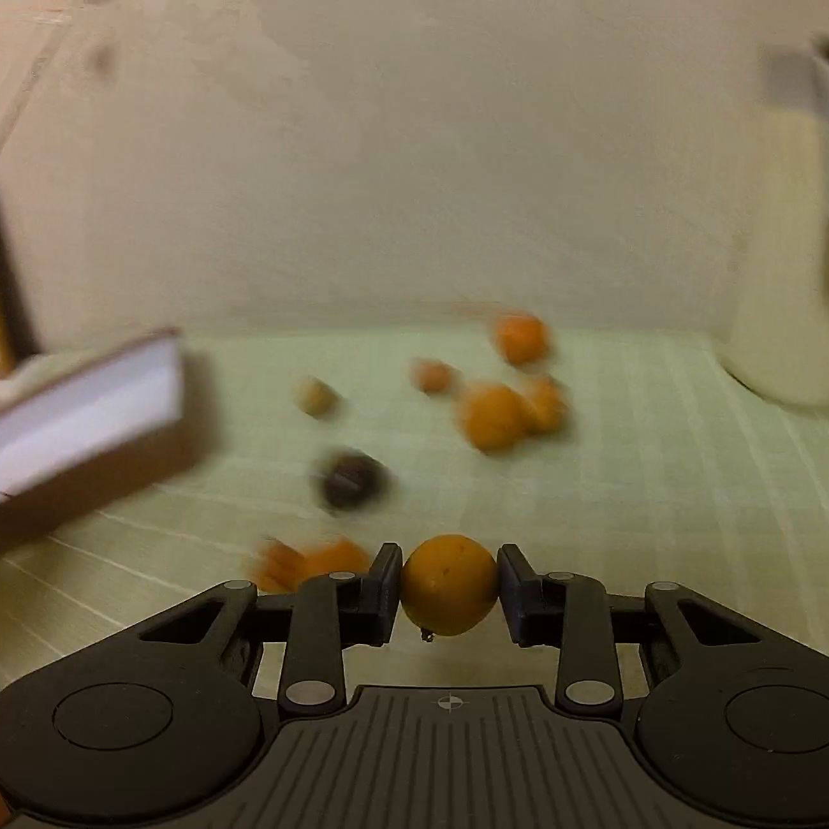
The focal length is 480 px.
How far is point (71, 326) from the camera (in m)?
0.548
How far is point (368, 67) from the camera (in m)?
0.309
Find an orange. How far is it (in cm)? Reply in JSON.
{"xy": [449, 577], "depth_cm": 12.2}
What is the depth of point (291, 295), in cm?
46.0
